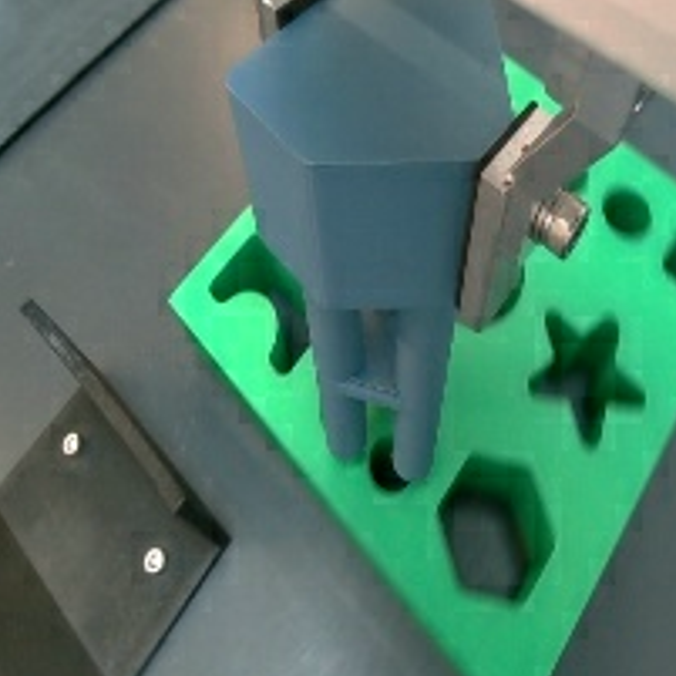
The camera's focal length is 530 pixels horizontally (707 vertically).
What's the distance to the hexagon cutout near x=489, y=529 from the camera position?
A) 14.7 cm
B) 28.0 cm
C) 7.7 cm
D) 4.1 cm
Answer: B
What's the distance from my viewpoint to the star cutout near x=583, y=368?
A) 62.4 cm
B) 29.6 cm
C) 131.6 cm
D) 277.5 cm
Answer: B
Could you tell me how far apart the hexagon cutout near x=489, y=529 and the star cutout near x=583, y=368 really are?
A) 8.9 cm
B) 5.5 cm
Answer: A
camera to the surface at x=99, y=499 distance pls
A) 29.8 cm
B) 14.2 cm
Answer: A
the surface at x=79, y=482 or the block near x=391, y=230 nearer to camera
A) the surface at x=79, y=482
B) the block near x=391, y=230
Answer: B
Please compare the surface at x=529, y=169 and the surface at x=95, y=75 and say which is nearer to the camera.
A) the surface at x=95, y=75
B) the surface at x=529, y=169
Answer: B
Straight-line distance, the surface at x=529, y=169 to the block near x=391, y=230?
A) 3.5 cm
B) 7.3 cm
Answer: A
Pick the nearer of the surface at x=11, y=213 and the surface at x=351, y=391.
A) the surface at x=11, y=213
B) the surface at x=351, y=391
Answer: B
